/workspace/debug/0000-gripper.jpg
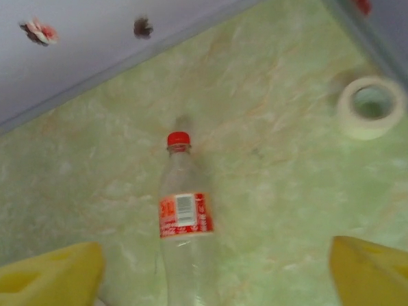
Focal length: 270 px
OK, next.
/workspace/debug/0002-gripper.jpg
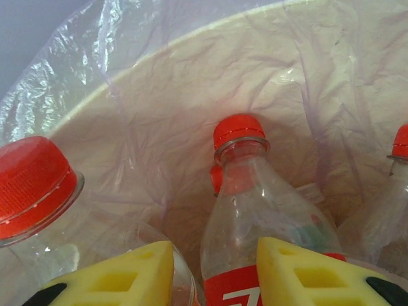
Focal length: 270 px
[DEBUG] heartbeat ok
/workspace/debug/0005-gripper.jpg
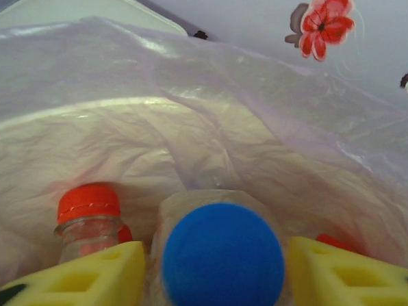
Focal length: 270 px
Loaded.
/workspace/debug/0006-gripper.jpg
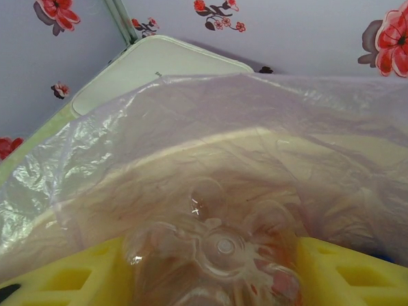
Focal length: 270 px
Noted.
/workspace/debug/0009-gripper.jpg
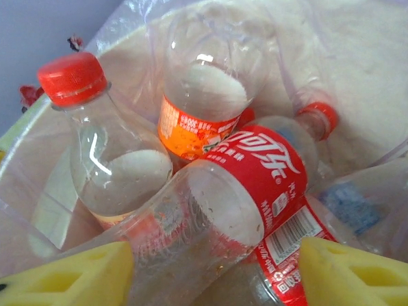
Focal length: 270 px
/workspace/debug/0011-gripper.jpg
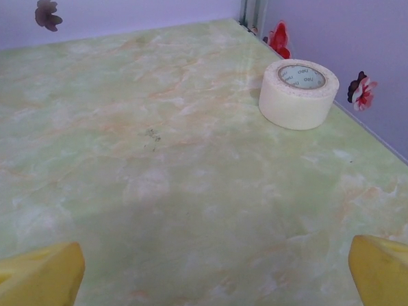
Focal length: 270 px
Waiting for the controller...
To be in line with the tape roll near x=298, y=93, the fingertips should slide 72mm to the right.
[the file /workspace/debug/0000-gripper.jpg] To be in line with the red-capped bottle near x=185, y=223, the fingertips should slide 29mm to the left.
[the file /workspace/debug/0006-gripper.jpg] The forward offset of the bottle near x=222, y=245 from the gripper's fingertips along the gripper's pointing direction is 9mm.
